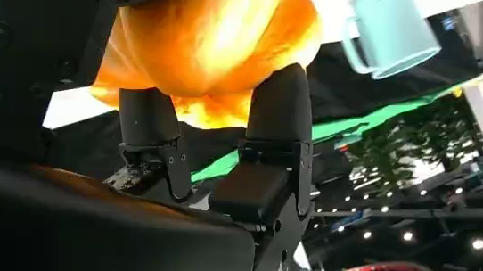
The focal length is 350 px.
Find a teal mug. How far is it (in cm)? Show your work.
Location: (397, 39)
Edge pixels: (344, 49), (418, 12)
Size in the image = √((418 - 344)² + (49 - 12)²) = 83 px
Real size ≈ 8.9 cm
Depth = focal length × real size / size in the image = 350 × 8.9 / 83 = 37.5 cm
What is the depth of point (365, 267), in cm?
524.3
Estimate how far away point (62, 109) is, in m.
0.386
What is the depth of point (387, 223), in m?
5.302
